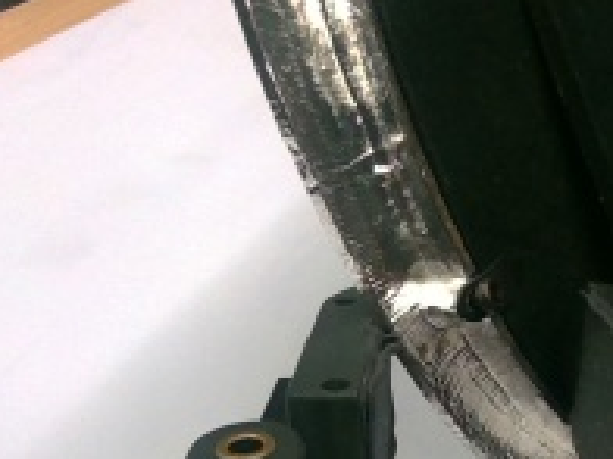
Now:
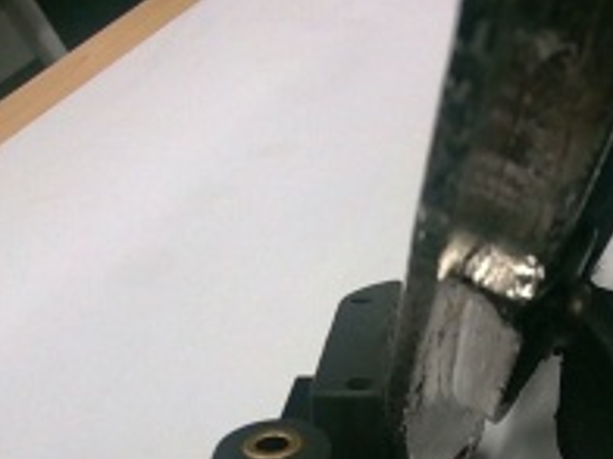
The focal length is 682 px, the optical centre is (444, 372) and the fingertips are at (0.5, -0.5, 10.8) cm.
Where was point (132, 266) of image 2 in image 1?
[54, 245]
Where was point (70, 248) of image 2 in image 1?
out of view
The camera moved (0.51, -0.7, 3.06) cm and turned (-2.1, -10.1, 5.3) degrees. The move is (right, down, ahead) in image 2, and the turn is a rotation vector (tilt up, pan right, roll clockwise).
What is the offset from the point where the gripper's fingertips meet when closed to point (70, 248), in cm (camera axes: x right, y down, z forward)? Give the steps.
Match in image 1: out of view, so can't triangulate
Depth by eye ≈ 23.4 cm
Right of the camera ≈ -13.0 cm
Down from the camera ≈ -4.3 cm
From the fingertips = (right, down, depth) - fingertips = (-13.0, -4.3, 23.4) - (0.5, -0.5, 10.8) = (-13.5, -3.8, 12.6) cm
Between the fingers? no
